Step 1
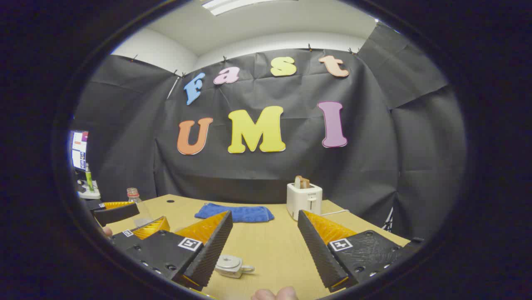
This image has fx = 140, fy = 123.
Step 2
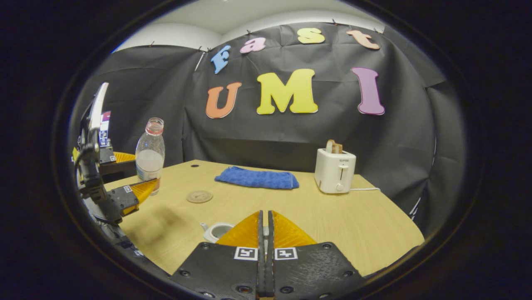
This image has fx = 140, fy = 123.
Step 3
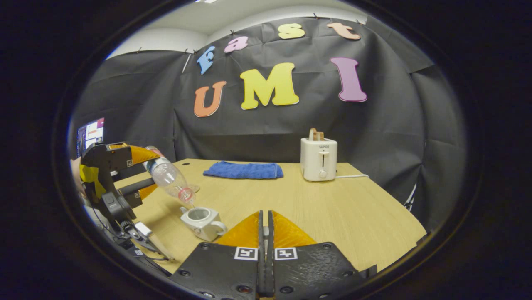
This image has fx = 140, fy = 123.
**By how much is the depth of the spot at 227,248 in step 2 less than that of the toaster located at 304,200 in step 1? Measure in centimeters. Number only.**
42.9

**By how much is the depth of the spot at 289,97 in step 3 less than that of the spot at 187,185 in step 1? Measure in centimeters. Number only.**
26.5

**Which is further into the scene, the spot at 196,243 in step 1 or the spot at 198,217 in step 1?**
spot at 198,217 in step 1

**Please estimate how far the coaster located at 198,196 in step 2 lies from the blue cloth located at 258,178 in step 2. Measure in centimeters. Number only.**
27.1

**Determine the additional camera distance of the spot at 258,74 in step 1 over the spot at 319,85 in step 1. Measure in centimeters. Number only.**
12.9

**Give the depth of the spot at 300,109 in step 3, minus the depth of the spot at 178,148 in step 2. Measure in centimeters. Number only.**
-59.1

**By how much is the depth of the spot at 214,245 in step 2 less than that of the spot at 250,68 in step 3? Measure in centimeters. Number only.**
66.4

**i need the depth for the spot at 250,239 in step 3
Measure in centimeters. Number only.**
8.8

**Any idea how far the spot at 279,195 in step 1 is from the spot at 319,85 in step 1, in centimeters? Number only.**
87.2

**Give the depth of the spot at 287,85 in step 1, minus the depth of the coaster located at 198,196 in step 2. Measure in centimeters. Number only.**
39.0

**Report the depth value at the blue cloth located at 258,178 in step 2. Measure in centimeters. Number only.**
59.6

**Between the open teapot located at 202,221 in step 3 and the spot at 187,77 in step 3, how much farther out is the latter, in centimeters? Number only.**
88.2

